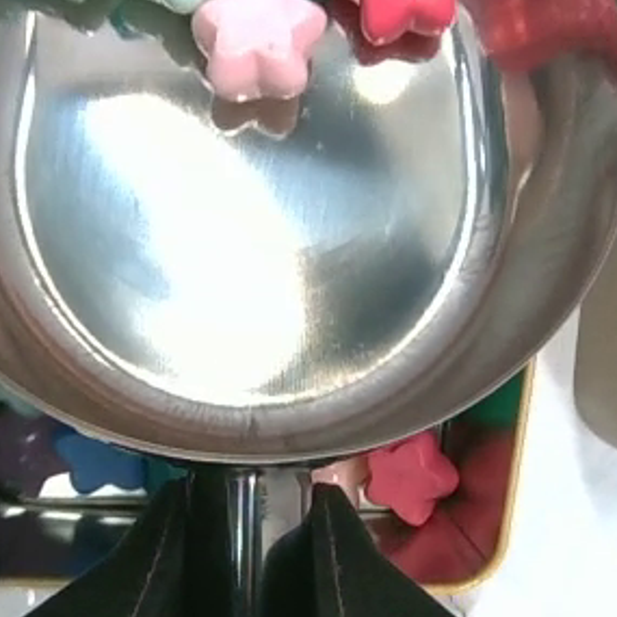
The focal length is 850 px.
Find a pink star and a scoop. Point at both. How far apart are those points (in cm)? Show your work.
Pink star: at (258, 31), depth ≈ 14.9 cm
Scoop: at (239, 291), depth ≈ 15.1 cm
Difference across the image ≈ 4.6 cm
Depth difference = 15.1 − 14.9 = 0.2 cm
Distance = √(difference across the image² + depth difference²) = √(4.6² + 0.2²) = 4.6 cm
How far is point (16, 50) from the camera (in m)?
0.150
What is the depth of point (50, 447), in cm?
20.3
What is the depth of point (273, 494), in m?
0.127
